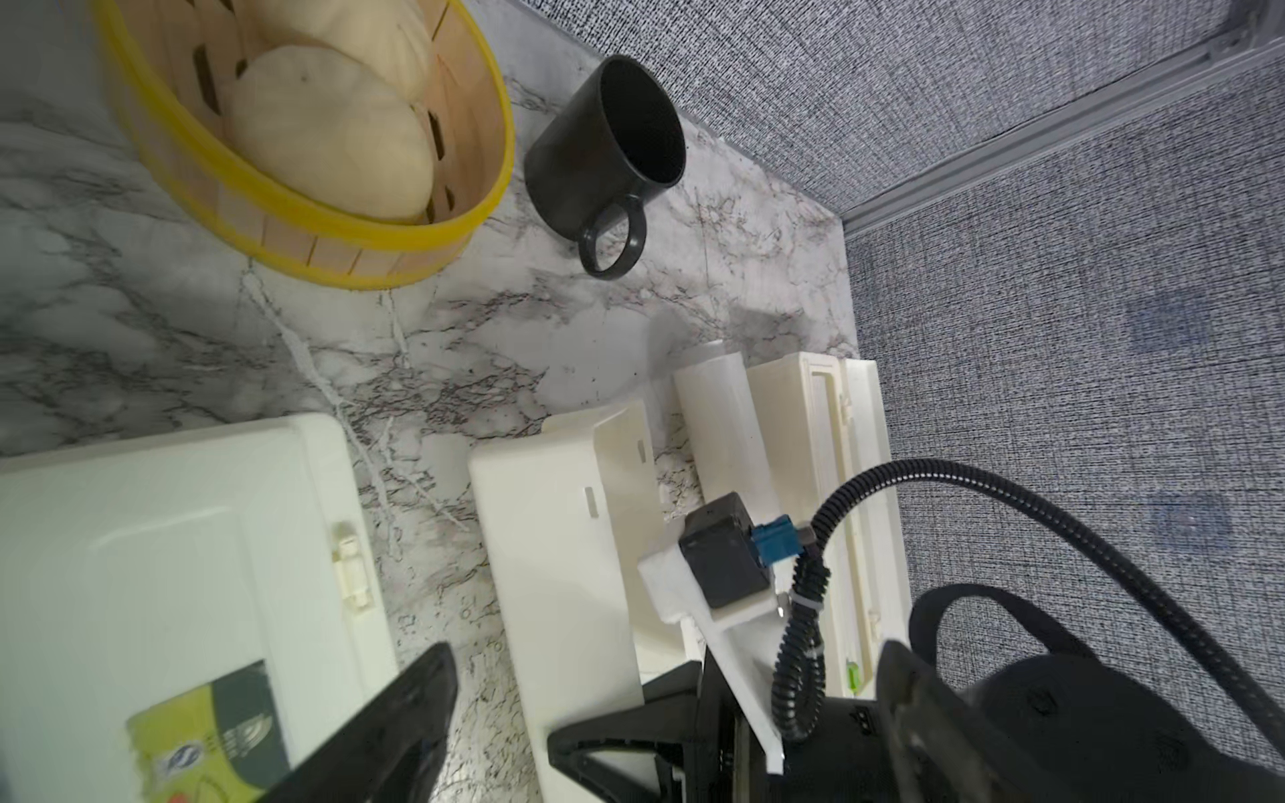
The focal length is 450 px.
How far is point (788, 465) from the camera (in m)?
0.45
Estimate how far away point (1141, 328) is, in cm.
55.0
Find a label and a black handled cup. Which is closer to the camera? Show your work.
Label: at (207, 740), depth ≈ 13.4 cm
Black handled cup: at (609, 154), depth ≈ 27.8 cm
Comparison: 13.4 < 27.8
Answer: label
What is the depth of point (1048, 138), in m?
0.60
